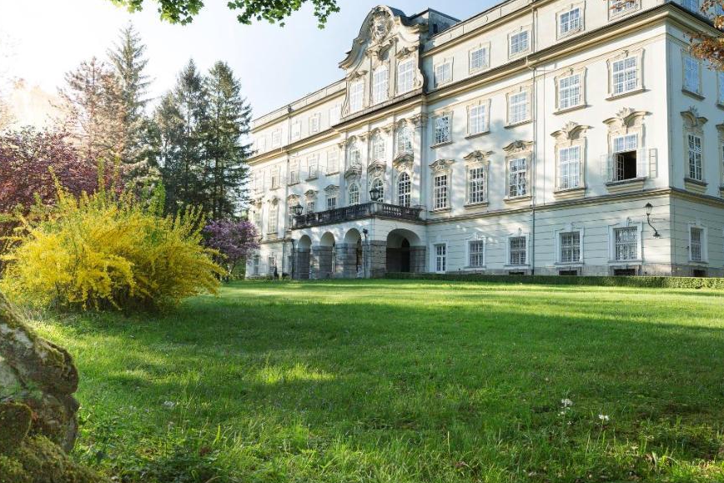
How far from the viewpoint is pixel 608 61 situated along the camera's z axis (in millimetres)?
27290

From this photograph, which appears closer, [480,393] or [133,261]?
[480,393]

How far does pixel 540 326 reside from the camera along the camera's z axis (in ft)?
30.0

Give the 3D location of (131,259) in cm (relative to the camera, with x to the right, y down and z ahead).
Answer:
(-397, 30, 971)

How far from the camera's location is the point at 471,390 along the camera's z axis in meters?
5.07

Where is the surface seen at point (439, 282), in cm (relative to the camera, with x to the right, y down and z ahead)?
(355, 183, 2549)

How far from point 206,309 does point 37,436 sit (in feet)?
30.5

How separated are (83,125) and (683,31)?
34.0 m

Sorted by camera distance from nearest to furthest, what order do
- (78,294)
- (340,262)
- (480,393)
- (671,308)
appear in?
(480,393)
(78,294)
(671,308)
(340,262)

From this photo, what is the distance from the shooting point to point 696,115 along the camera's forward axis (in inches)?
1027

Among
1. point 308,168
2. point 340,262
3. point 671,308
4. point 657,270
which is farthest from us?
point 308,168

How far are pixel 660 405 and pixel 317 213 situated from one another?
37.3 metres

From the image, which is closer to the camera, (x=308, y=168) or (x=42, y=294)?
(x=42, y=294)

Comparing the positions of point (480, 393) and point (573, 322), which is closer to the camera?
point (480, 393)

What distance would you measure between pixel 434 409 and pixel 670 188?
80.1 ft

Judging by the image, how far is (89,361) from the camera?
20.4ft

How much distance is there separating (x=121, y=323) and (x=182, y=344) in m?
2.12

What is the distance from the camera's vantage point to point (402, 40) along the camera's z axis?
3938 cm

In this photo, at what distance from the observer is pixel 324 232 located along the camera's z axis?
40.2 meters

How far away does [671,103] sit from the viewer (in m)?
24.9

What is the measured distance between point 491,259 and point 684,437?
95.7ft

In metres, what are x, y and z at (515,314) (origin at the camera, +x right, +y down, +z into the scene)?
(3.04, 1.42, 11.04)

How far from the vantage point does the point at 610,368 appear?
598 cm
